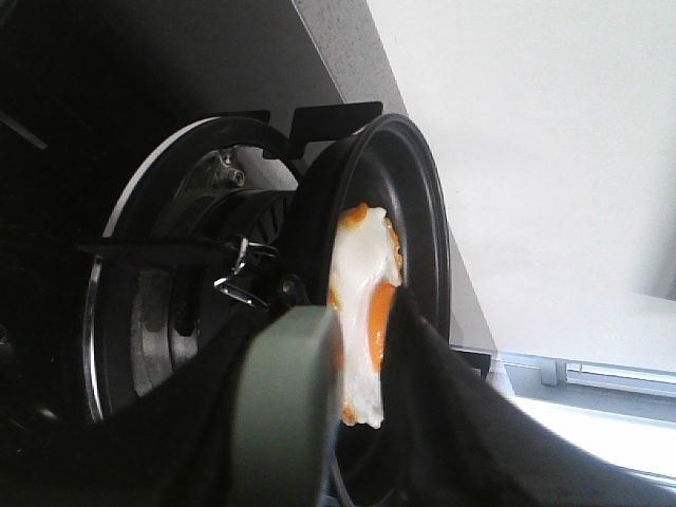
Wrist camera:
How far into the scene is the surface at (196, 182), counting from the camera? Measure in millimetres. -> roughly 222 millimetres
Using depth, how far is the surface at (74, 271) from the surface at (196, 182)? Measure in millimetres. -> roughly 62 millimetres
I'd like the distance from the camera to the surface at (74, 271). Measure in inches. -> roughly 7 inches
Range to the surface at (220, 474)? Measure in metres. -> roughly 0.08 metres
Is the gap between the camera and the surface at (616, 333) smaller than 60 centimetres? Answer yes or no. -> no
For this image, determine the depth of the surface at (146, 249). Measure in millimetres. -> roughly 153 millimetres
